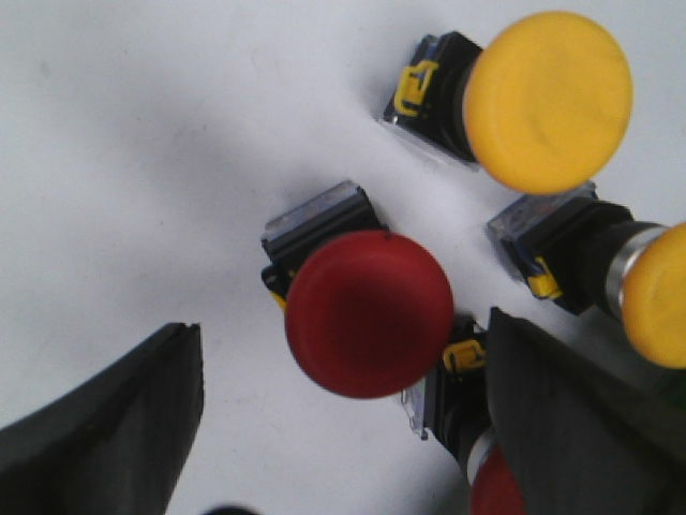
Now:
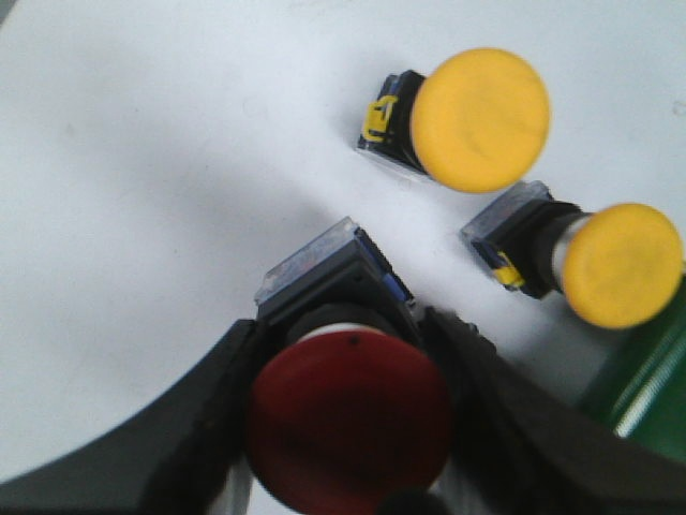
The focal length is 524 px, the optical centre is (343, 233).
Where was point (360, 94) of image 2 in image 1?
[389, 56]
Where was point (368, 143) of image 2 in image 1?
[397, 116]
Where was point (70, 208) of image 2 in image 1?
[40, 163]
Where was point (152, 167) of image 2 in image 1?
[140, 122]
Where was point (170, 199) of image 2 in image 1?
[159, 161]
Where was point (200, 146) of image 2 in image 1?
[198, 102]
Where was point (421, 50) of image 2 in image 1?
[467, 10]
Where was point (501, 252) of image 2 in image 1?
[538, 258]
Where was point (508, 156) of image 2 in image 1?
[579, 151]
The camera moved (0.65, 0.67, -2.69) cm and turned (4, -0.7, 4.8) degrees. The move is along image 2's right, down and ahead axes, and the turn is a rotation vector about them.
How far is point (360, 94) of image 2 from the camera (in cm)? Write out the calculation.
In image 1: (389, 56)
Lens distortion: small
Without the rotation = (389, 56) rotated by (-4, 0.7, -4.8) degrees = (381, 92)
Parallax in x = 381 - 360 = 21 px
Pixels from centre = 381 - 343 = 38 px
Depth = (focal length · move right - pixels from centre · move ahead) / parallax = (524 · 0.65 - 38 · (-2.69)) / 21 = (340.6 - (-102.22)) / 21 = 442.82 / 21 = 21.1 cm
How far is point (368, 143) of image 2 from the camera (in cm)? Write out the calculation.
In image 1: (397, 116)
Lens distortion: small
Without the rotation = (397, 116) rotated by (-4, 0.7, -4.8) degrees = (394, 149)
Parallax in x = 394 - 368 = 26 px
Pixels from centre = 394 - 343 = 51 px
Depth = (focal length · move right - pixels from centre · move ahead) / parallax = (524 · 0.65 - 51 · (-2.69)) / 26 = (340.6 - (-137.19)) / 26 = 477.79 / 26 = 18.4 cm
